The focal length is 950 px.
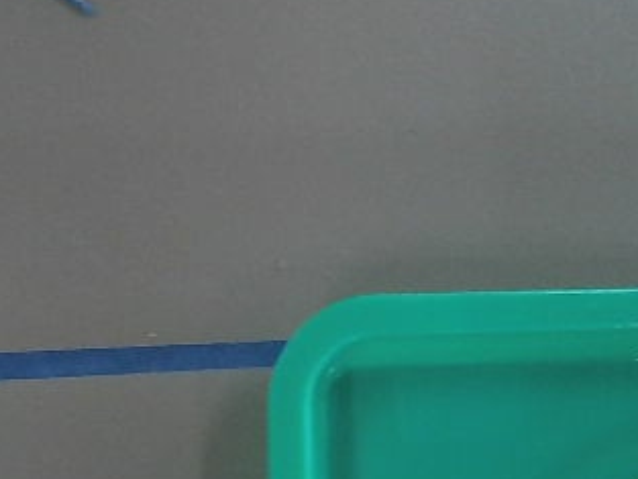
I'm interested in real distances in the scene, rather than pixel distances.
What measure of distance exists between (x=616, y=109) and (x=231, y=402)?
18.6 centimetres

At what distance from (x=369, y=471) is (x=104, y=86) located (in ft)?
0.559

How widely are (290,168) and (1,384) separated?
131 millimetres

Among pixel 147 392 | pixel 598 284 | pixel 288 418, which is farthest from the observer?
pixel 598 284

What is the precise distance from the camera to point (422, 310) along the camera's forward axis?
32.3 cm

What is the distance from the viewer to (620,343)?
34.5 cm

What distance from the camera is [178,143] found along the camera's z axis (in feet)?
1.144

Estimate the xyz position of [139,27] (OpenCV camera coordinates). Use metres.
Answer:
(-0.066, -0.077, 0.352)

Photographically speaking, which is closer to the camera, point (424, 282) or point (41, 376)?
point (41, 376)

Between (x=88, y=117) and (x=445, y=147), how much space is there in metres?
0.133

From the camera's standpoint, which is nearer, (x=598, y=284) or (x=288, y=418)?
(x=288, y=418)

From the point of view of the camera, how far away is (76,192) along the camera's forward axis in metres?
0.340

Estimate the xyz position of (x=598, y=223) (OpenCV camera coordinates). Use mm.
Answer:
(106, -6, 372)

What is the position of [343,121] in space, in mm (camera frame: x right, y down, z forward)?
(9, -44, 360)

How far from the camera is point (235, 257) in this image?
347mm

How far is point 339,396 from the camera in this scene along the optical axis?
1.122 feet

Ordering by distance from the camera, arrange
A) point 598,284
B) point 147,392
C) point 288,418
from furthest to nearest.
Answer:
point 598,284 > point 147,392 > point 288,418

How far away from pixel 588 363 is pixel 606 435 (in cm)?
2.8

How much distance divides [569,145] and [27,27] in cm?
20.7

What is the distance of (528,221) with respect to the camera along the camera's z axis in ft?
1.205

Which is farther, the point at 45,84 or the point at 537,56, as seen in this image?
the point at 537,56

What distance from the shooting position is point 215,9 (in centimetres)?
35.7

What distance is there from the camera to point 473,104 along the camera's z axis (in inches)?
14.55
